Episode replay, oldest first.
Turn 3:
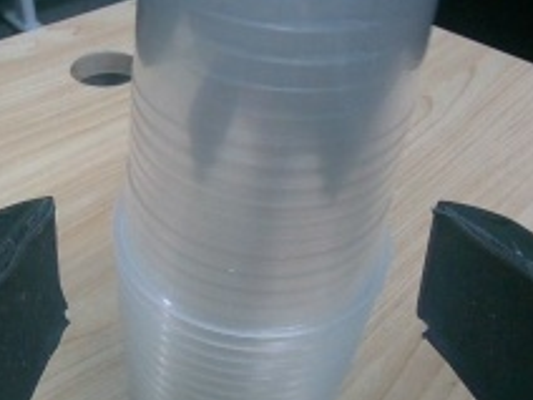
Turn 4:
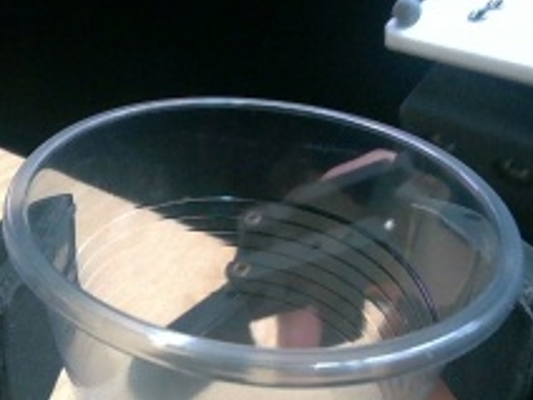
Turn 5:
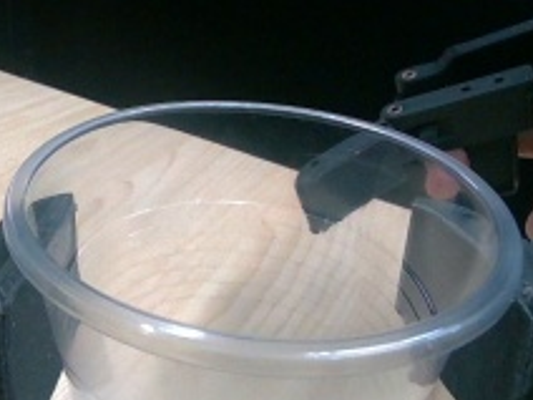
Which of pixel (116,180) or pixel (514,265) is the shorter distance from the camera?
pixel (514,265)
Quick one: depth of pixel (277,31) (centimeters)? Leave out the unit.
92.8
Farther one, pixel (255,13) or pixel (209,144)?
pixel (255,13)
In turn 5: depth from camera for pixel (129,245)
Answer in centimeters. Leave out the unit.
11.5
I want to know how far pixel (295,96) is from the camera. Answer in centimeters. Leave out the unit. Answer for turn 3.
9.1
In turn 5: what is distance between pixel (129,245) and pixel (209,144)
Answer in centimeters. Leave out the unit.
2.8
